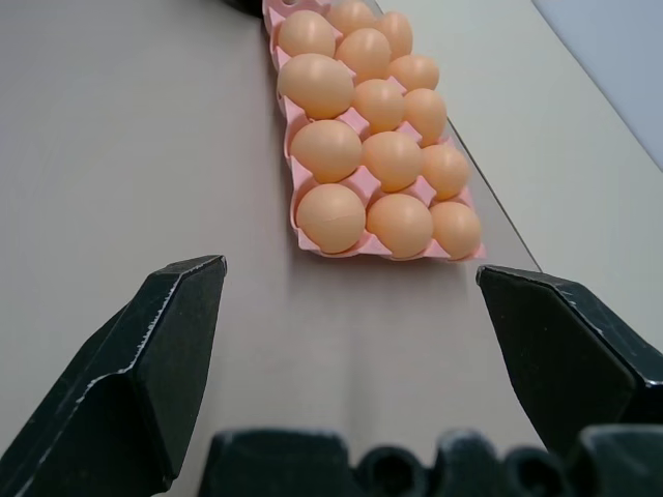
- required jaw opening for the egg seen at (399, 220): 4 cm
